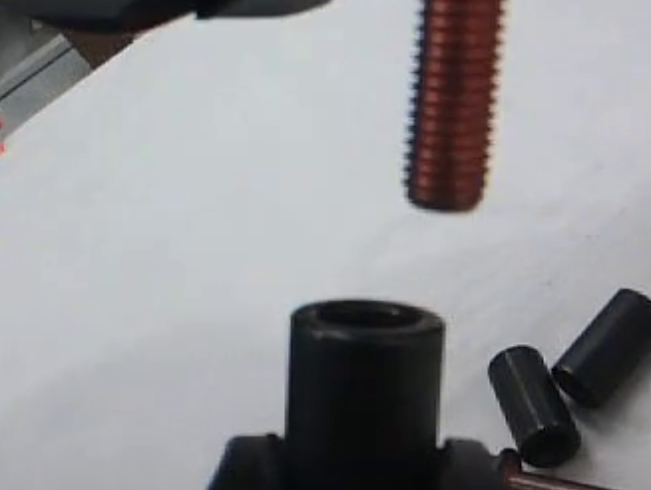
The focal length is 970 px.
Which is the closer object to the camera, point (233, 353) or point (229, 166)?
point (233, 353)

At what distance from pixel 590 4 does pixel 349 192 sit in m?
0.139

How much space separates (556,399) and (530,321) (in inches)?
1.80

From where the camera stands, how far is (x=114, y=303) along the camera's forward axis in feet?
1.487

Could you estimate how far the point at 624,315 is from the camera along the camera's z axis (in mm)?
288

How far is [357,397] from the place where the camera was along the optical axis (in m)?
0.107

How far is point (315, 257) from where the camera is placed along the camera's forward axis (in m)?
0.406

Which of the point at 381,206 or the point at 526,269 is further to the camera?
the point at 381,206

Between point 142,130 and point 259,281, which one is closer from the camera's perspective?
point 259,281

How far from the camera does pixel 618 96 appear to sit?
38.7cm

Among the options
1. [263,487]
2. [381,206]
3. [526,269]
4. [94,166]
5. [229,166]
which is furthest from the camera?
[94,166]

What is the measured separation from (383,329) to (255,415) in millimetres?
254

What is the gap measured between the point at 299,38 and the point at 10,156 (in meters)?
0.208

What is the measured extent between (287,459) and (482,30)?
53mm

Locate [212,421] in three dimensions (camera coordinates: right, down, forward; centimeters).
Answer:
(-4.2, 6.5, 36.3)

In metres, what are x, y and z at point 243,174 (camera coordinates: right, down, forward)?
(-0.040, -0.035, 0.481)

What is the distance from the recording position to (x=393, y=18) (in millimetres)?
522

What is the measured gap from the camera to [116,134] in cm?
58.1

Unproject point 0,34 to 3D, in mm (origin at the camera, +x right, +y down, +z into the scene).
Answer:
(-1206, -781, 3713)

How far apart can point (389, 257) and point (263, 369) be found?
0.214ft

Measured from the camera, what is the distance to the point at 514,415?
28.4 centimetres

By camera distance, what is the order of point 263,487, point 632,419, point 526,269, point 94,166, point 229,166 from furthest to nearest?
point 94,166 → point 229,166 → point 526,269 → point 632,419 → point 263,487

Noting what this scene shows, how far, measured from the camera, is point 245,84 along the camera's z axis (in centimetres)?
54.8
